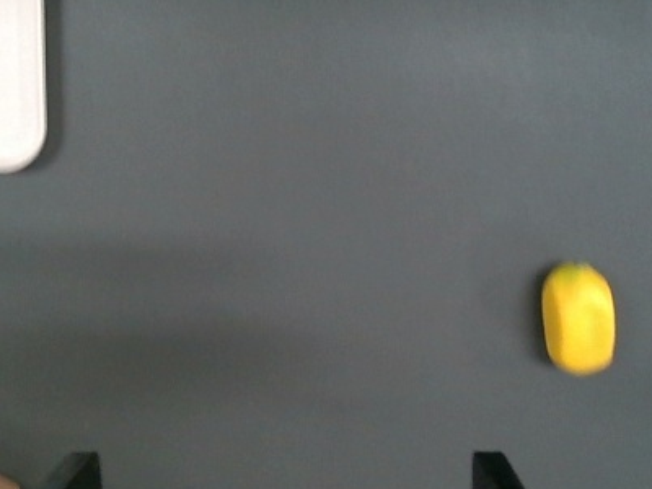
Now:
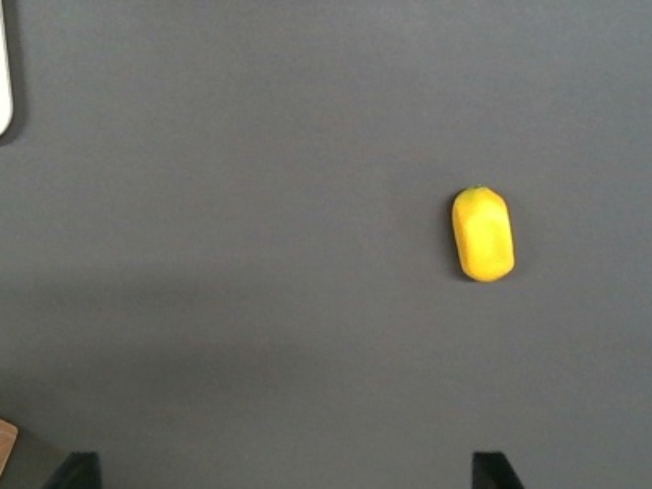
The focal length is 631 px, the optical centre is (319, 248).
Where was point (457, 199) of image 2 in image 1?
[551, 274]
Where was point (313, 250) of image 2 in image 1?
[378, 318]
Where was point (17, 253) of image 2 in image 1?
[36, 294]
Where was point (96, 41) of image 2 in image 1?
[150, 61]
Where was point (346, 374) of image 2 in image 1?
[400, 458]
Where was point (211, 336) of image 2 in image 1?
[250, 405]
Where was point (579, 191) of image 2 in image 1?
out of view
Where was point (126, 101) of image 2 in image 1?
[178, 133]
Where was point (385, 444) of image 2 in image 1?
out of view
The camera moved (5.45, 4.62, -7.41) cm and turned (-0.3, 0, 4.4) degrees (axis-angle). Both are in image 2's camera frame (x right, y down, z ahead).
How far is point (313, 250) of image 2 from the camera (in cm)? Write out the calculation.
In image 1: (378, 318)
Lens distortion: small
Without the rotation = (378, 318) rotated by (0.3, 0, -4.4) degrees = (383, 310)
Shift in x = 383 - 313 = 70 px
Pixels from centre = 383 - 319 = 64 px
Depth = (focal length × move right - pixels from centre × move ahead) / shift = (631 × 5.45 - 64 × (-7.41)) / 70 = (3438.95 - (-474.24)) / 70 = 3913.19 / 70 = 55.9 cm
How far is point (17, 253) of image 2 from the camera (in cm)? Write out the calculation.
In image 1: (36, 294)
Lens distortion: small
Without the rotation = (36, 294) rotated by (0.3, 0, -4.4) degrees = (40, 312)
Shift in y = 312 - 253 = 59 px
Pixels from centre = 312 - 248 = 64 px
Depth = (focal length × move down - pixels from centre × move ahead) / shift = (631 × 4.62 - 64 × (-7.41)) / 59 = (2915.22 - (-474.24)) / 59 = 3389.46 / 59 = 57.4 cm
